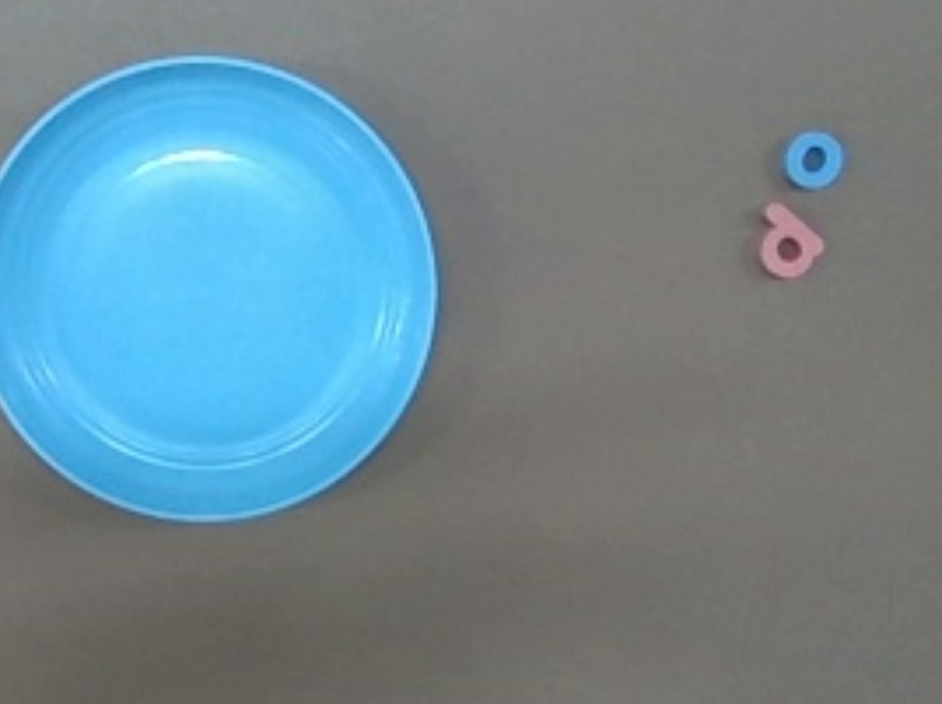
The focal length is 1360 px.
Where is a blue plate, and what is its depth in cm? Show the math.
Position in the image: (204, 288)
Edge pixels: (203, 57), (203, 520)
Apparent span = 520 - 57 = 463 px
Real span ≈ 19.7 cm
Depth = focal length × real span / apparent span = 1360 × 19.7 / 463 = 57.9 cm
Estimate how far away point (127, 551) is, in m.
0.616
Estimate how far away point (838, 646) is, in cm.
63.5
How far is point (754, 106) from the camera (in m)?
0.588
